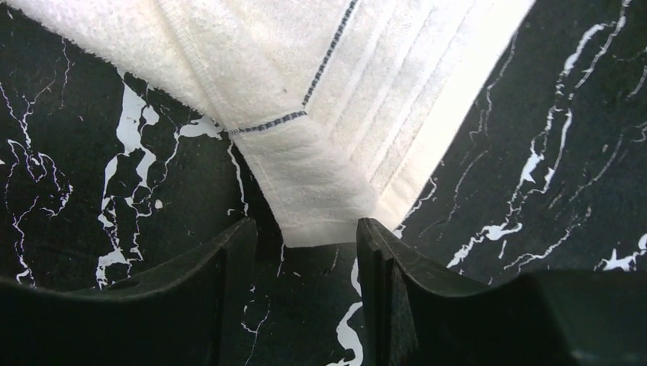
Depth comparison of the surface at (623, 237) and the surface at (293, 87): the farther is the surface at (623, 237).
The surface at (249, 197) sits 6.6 inches from the camera.
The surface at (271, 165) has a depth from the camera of 5.8 inches.
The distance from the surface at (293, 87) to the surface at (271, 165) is 1.4 inches.
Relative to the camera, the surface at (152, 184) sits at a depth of 6.3 inches.
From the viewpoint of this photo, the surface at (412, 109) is 6.1 inches away.
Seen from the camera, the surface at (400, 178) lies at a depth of 6.3 inches.
